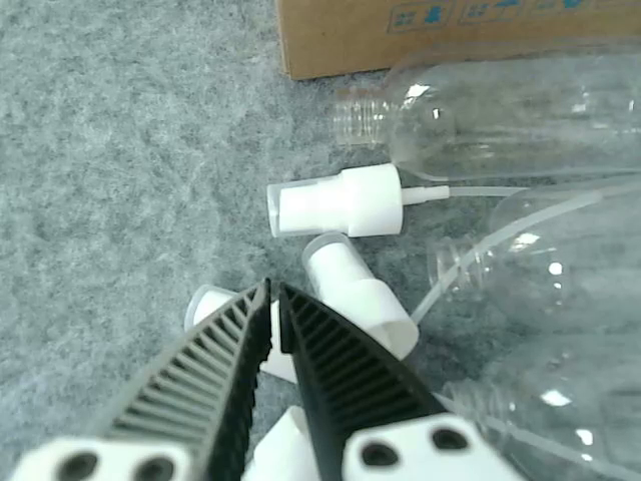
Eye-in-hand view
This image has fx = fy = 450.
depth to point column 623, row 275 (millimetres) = 134
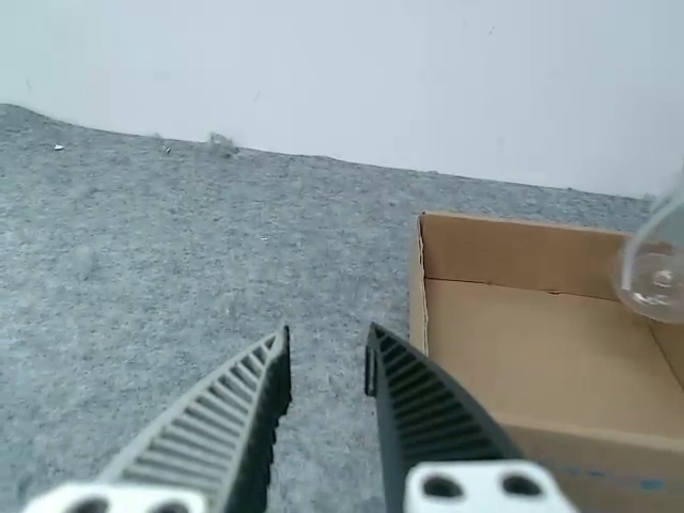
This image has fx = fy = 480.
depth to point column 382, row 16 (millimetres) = 454
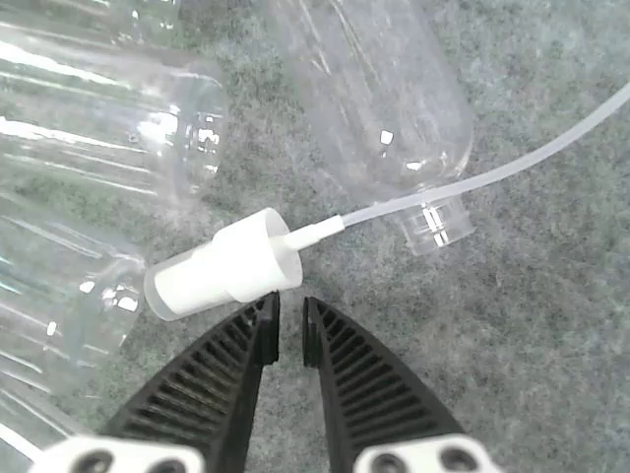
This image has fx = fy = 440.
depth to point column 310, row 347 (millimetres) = 119
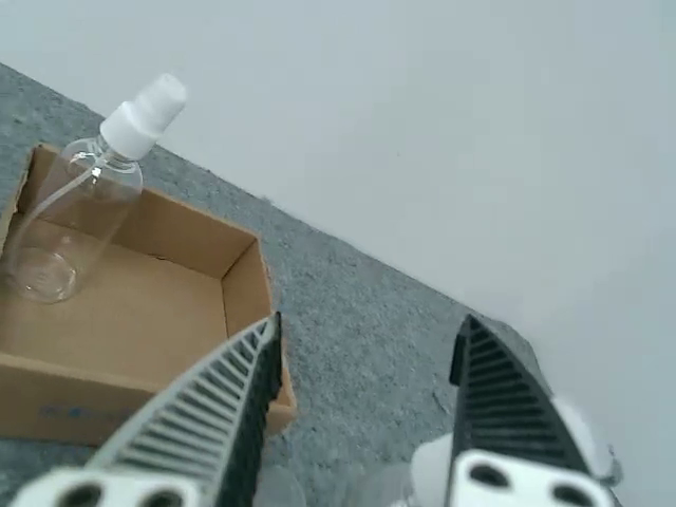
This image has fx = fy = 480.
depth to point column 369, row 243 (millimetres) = 681
